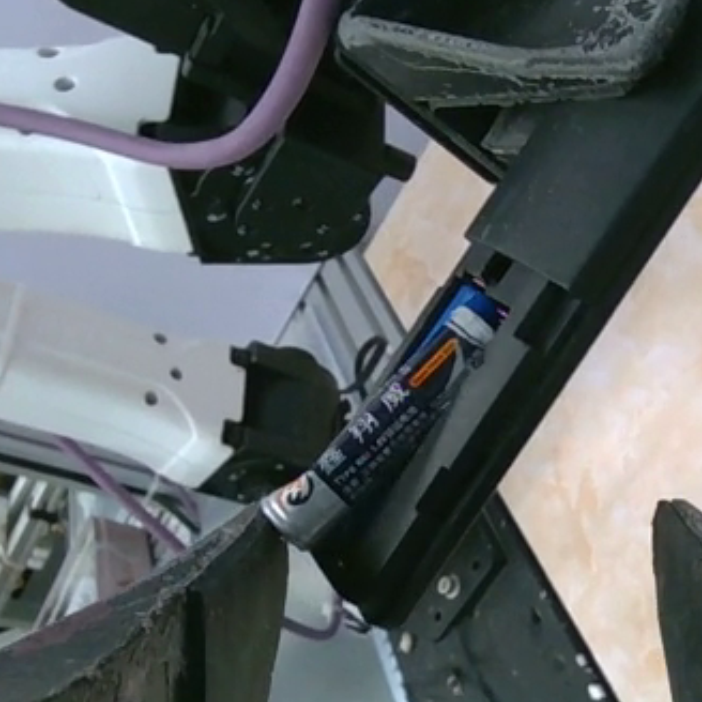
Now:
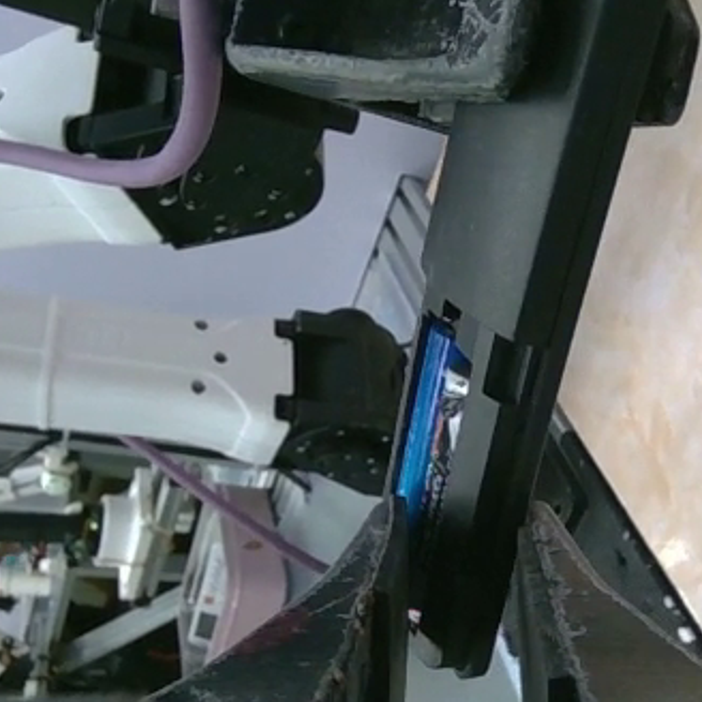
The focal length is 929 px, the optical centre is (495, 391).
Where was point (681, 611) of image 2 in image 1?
[593, 669]
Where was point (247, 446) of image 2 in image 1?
[181, 465]
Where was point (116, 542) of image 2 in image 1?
out of view
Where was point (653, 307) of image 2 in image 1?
[590, 383]
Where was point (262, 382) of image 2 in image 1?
[212, 404]
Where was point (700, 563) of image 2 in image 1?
[616, 624]
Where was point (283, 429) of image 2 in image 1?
[226, 453]
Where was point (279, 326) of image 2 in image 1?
[234, 353]
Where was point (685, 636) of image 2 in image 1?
[596, 693]
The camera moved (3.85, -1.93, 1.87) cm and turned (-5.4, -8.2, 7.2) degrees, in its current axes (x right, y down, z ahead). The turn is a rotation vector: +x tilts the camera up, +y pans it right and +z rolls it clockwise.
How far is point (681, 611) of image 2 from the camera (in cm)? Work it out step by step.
Same point in image 1: (593, 669)
Lens distortion: small
With the camera's turn undone = (593, 669) rotated by (5.4, 8.2, -7.2) degrees = (756, 560)
Parallax in x = 756 − 681 = 75 px
Pixels from centre = 756 − 495 = 261 px
Depth = (focal length × move right − pixels from centre × move ahead) / parallax = (929 × 3.85 − 261 × 1.87) / 75 = (3576.65 − 488.07) / 75 = 3088.58 / 75 = 41.2 cm
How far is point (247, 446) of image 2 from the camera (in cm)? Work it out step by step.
Same point in image 1: (181, 465)
Lens distortion: small
With the camera's turn undone = (181, 465) rotated by (5.4, 8.2, -7.2) degrees = (330, 405)
Parallax in x = 330 − 247 = 83 px
Pixels from centre = 330 − 495 = -165 px
Depth = (focal length × move right − pixels from centre × move ahead) / parallax = (929 × 3.85 − (-165) × 1.87) / 83 = (3576.65 − (-308.55)) / 83 = 3885.2 / 83 = 46.8 cm
